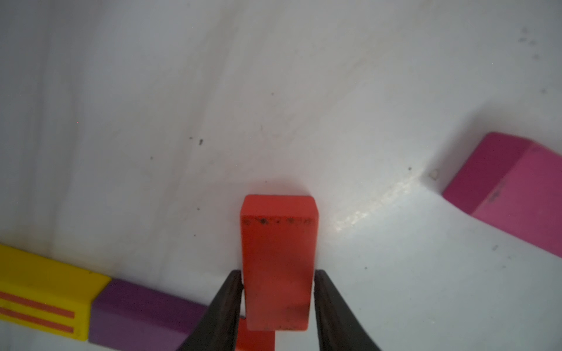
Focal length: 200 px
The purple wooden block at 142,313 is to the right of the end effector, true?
no
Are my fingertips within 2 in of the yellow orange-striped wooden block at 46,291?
no
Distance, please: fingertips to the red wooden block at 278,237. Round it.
My estimate: 0.03 m.
